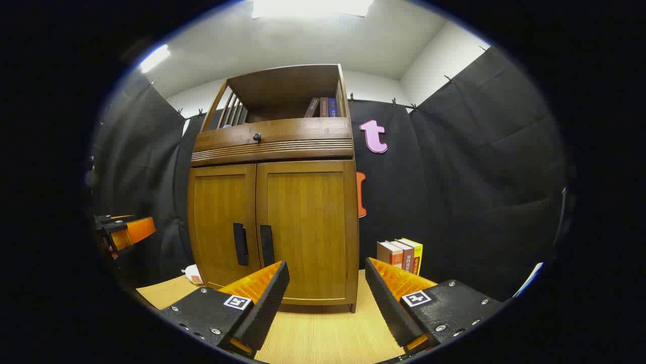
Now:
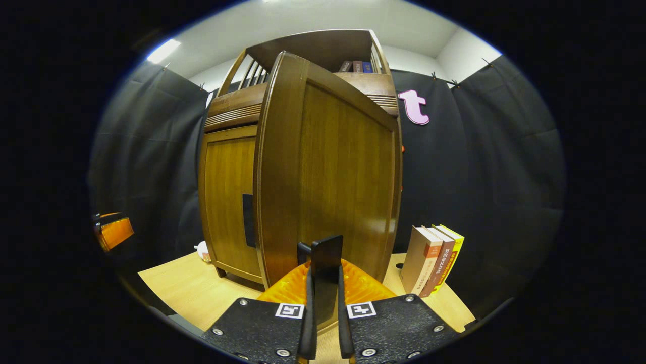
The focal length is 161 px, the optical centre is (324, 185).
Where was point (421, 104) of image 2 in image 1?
[380, 133]
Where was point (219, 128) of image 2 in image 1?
[206, 164]
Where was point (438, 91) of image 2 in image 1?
[396, 118]
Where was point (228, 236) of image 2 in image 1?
[219, 259]
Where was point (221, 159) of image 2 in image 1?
[209, 192]
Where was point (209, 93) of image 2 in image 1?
[185, 119]
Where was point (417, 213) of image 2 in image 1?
[378, 232]
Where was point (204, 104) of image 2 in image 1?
[181, 131]
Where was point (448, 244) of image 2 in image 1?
[408, 252]
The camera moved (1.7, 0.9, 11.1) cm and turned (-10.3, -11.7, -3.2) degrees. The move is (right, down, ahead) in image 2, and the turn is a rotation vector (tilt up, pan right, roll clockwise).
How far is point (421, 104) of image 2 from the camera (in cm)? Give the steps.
Same point in image 1: (380, 133)
Lens distortion: too large to triangulate
Estimated depth ≈ 79.9 cm
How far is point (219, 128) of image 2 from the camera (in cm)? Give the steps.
Same point in image 1: (206, 164)
Lens distortion: too large to triangulate
Estimated depth ≈ 40.2 cm
